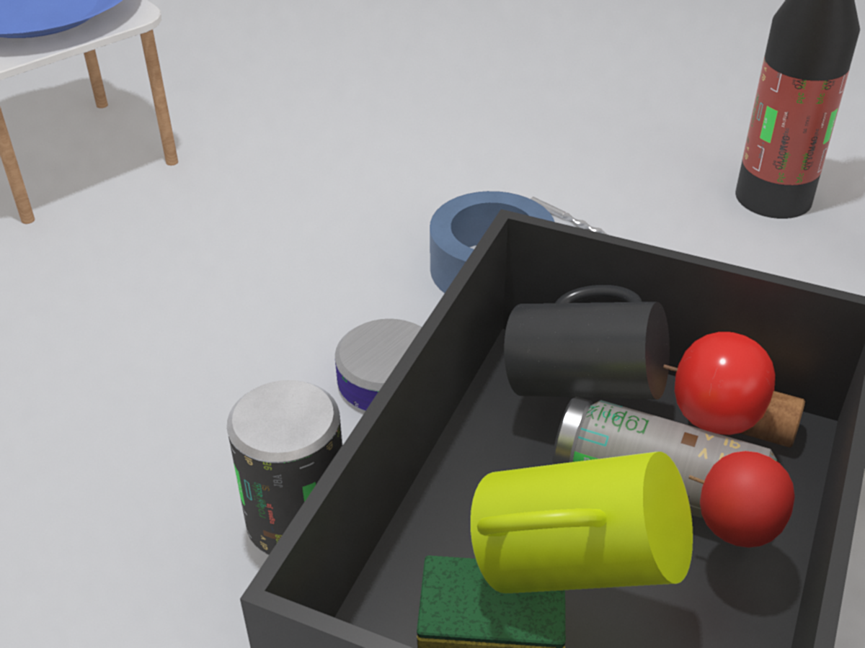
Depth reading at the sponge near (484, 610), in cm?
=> About 66.8 cm
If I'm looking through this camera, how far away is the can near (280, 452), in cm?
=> About 67.2 cm
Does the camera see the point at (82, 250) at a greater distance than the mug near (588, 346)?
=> Yes
